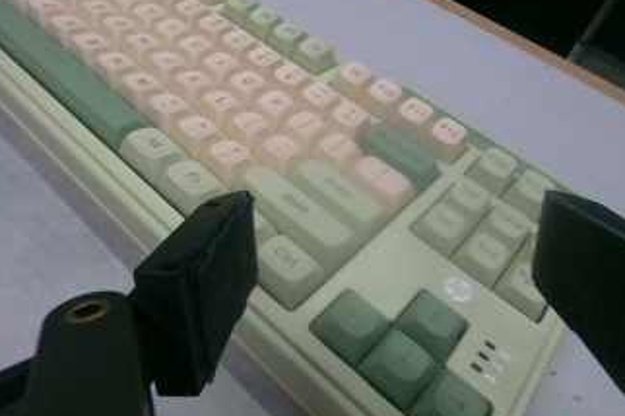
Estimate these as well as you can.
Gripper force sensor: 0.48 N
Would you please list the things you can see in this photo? A green and cream keyboard on a pale surface, with two black gripper fingers in front of it.
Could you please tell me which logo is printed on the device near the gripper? The HP logo
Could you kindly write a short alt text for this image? A robot gripper's black fingers reach over a pastel green and peach keyboard.
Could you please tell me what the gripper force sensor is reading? 0.48 N
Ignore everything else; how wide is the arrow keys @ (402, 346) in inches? 0.7 in
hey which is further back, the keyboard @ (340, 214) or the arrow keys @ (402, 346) the keyboard
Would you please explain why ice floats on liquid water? Ice floats because it is less dense than liquid water.
